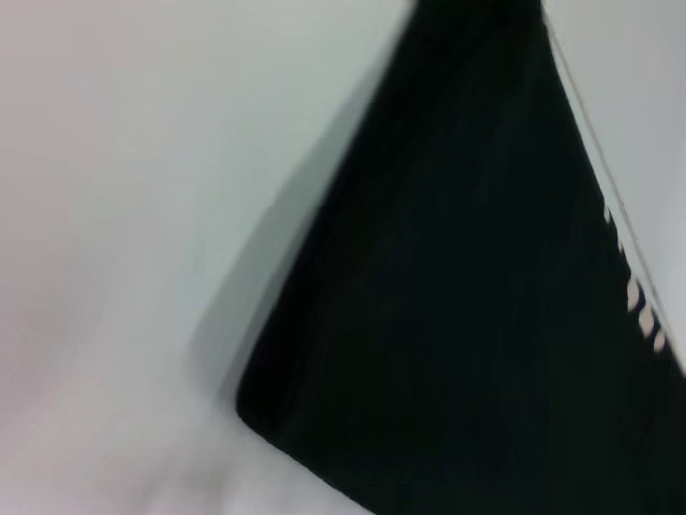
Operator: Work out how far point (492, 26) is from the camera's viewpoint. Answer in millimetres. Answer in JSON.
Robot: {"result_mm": 258}
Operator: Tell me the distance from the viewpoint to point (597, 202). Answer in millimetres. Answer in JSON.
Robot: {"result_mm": 358}
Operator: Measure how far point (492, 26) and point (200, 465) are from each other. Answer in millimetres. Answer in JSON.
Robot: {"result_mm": 193}
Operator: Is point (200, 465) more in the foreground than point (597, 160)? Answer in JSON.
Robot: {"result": true}
